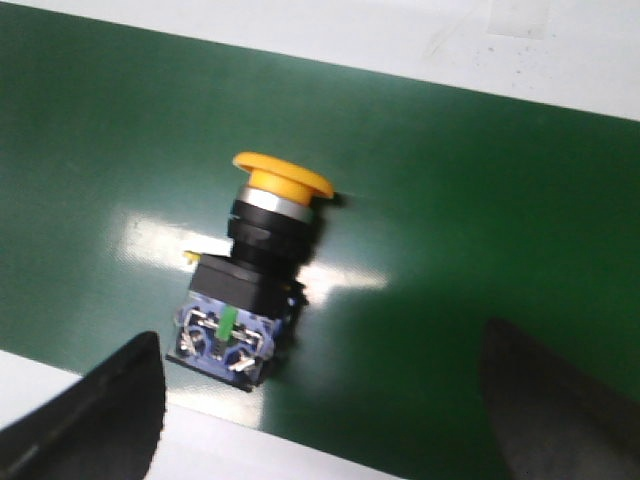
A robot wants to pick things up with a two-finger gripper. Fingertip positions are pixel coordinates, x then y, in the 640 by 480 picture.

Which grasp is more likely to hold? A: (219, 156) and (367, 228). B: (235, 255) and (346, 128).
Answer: A

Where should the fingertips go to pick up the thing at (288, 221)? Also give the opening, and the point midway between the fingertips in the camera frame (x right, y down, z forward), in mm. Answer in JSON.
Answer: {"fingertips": [[200, 252], [327, 295]], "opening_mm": 53, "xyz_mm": [-21, 17, 191]}

